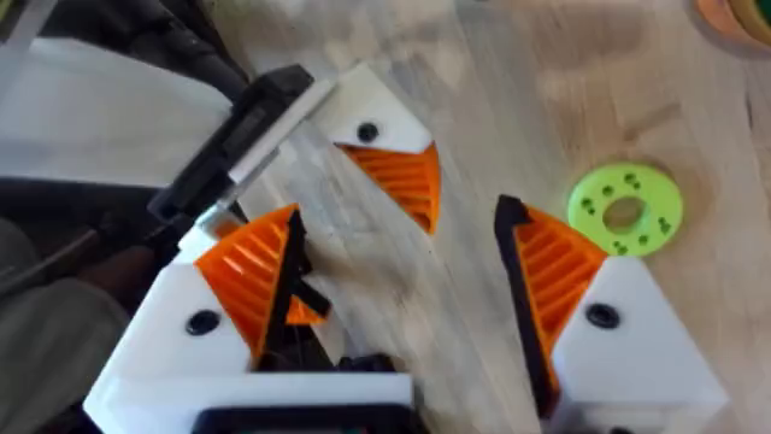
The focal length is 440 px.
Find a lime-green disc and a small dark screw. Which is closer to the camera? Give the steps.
Lime-green disc: pixel (624, 182), depth ≈ 36.8 cm
Small dark screw: pixel (604, 317), depth ≈ 11.3 cm
Compare the depths: 11.3 < 36.8
Closer: small dark screw
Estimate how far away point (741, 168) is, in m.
0.367
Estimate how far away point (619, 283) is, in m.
0.121
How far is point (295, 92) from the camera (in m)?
0.221
